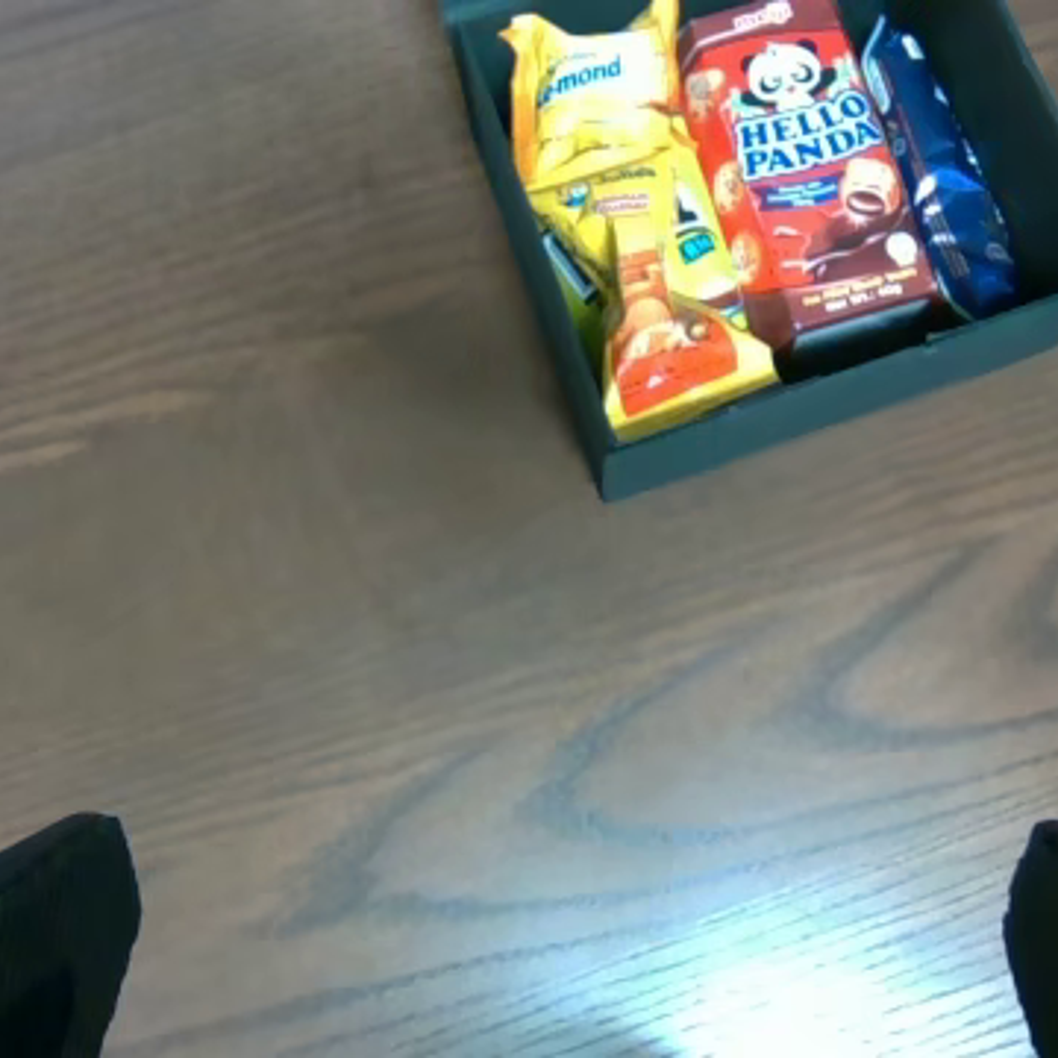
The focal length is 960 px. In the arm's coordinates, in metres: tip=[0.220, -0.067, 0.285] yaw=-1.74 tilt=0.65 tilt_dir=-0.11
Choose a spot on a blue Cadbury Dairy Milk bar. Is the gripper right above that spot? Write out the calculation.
Blue Cadbury Dairy Milk bar: pixel (956, 210)
Going straight down, the gripper lands at: (589, 757)
Error right in the picture ≈ 0.146 m
Error up in the picture ≈ 0.217 m
Picture right, in the arm's axes = (cos(yaw), sin(yaw)) = (cos(-1.74), sin(-1.74)) = (-0.168, -0.986)
Picture up, in the arm's axes = (-sin(yaw), cos(yaw)) = (0.986, -0.168)
Move = error right * picture right + error up * picture up = 0.146 * (-0.168, -0.986) + 0.217 * (0.986, -0.168) = (0.189, -0.180) m
Target = tip + move = (0.220, -0.067) + (0.189, -0.180) = (0.409, -0.247) m
Distance to move = sqrt(0.189^2 + (-0.180)^2) = 0.261 m
Lined up (within 0.02 m)? 0.261 >= 0.02, so no
